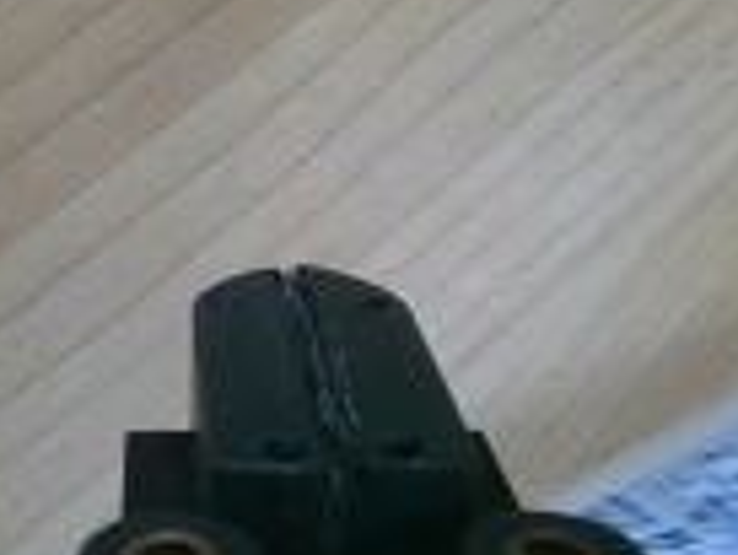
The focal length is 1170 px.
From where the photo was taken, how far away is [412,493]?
0.079 meters

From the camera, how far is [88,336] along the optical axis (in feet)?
0.499

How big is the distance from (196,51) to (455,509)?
0.111 metres

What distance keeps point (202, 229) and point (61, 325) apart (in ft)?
0.078

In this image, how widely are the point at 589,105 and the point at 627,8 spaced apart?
0.063ft

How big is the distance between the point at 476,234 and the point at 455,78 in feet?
0.085

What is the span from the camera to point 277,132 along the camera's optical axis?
0.556ft

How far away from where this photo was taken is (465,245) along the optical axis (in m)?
0.166

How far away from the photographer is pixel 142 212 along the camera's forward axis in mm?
161

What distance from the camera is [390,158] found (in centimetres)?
17.0

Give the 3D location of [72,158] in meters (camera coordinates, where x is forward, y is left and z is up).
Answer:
(0.164, 0.043, 0.017)

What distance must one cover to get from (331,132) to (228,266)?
26 millimetres

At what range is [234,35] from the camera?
0.176m

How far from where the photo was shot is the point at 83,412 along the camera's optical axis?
148 millimetres

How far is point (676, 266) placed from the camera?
16.8 centimetres

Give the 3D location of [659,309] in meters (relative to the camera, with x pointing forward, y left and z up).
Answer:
(0.165, -0.038, -0.004)

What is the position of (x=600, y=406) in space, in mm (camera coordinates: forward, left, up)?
(158, -29, -17)
